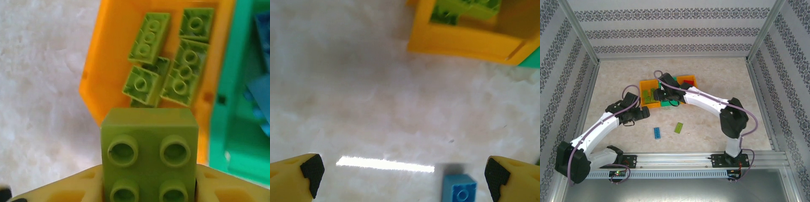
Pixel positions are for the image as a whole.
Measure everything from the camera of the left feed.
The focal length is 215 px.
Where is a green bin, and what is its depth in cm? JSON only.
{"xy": [231, 98], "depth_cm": 14.3}
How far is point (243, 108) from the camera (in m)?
0.20
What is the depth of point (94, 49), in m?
0.20
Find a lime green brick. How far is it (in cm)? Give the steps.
Position in the image: (149, 142)
Edge pixels: (102, 165), (195, 165)
Apparent span = 195 - 102 = 93 px
Physical span ≈ 3.2 cm
Depth = focal length × physical span / apparent span = 215 × 3.2 / 93 = 7.4 cm
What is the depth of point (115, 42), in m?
0.22
